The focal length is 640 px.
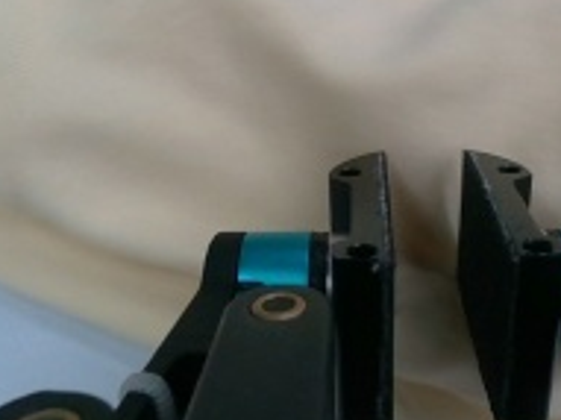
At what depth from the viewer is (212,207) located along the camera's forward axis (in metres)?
0.14

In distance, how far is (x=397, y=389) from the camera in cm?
10.4

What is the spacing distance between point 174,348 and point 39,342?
7.6 cm

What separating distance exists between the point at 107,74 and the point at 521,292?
10.7 centimetres

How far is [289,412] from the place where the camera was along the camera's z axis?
0.06m

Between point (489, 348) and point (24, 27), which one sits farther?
point (24, 27)

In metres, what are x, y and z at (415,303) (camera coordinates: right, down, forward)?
(0.025, 0.017, 0.114)

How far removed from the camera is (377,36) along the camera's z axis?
13.9 centimetres

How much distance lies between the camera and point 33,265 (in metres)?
0.15

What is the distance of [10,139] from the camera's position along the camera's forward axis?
0.15 meters

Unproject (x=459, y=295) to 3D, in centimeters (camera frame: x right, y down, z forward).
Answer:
(3.3, 1.5, 11.2)

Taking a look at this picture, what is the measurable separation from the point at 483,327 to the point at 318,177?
0.169 feet

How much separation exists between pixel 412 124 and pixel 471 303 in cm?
4.1

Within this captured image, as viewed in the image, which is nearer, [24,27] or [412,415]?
[412,415]

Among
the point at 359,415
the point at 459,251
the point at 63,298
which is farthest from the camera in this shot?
the point at 63,298

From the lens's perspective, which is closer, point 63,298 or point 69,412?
point 69,412

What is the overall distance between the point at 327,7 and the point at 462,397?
8.9 centimetres

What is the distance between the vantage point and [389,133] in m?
0.13

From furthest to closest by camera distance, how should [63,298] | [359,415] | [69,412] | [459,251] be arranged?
1. [63,298]
2. [459,251]
3. [359,415]
4. [69,412]

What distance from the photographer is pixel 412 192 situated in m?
0.12

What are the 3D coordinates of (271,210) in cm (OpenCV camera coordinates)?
(-0.1, 0.0, 13.3)

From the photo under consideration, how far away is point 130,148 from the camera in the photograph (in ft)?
0.48

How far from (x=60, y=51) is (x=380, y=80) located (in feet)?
0.24
